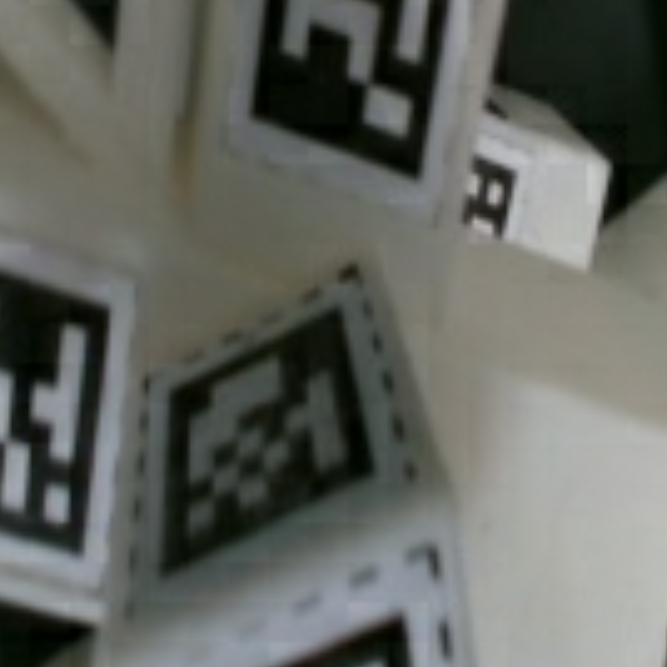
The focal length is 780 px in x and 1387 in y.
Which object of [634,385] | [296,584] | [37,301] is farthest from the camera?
[634,385]

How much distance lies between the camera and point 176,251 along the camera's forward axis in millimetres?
87

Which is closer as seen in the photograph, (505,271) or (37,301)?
(37,301)

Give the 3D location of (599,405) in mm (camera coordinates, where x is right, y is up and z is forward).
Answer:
(33, -5, 101)

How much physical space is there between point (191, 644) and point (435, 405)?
1.70 inches

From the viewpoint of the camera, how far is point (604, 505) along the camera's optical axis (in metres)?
0.104

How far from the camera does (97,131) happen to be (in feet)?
0.285

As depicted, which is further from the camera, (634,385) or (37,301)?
(634,385)

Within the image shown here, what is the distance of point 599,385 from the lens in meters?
0.103

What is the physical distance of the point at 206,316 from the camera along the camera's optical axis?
0.089 meters

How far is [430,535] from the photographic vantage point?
6.3 centimetres

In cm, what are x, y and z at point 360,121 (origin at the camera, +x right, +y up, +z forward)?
(0.3, 1.3, 8.8)

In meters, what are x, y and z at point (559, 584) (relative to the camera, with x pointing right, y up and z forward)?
(0.029, -0.018, 0.106)

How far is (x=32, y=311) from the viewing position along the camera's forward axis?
0.087 m

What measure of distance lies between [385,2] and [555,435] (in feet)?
0.126

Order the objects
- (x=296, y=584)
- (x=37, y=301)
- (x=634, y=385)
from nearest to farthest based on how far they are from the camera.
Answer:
(x=296, y=584)
(x=37, y=301)
(x=634, y=385)

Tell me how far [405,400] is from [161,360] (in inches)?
1.27

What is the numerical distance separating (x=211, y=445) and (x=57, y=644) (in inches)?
5.74

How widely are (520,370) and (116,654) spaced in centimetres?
5.5

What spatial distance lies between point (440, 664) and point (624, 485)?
0.048 m

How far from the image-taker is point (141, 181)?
0.288 feet

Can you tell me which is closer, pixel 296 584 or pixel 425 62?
pixel 296 584

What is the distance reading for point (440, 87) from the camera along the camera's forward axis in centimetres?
8.8
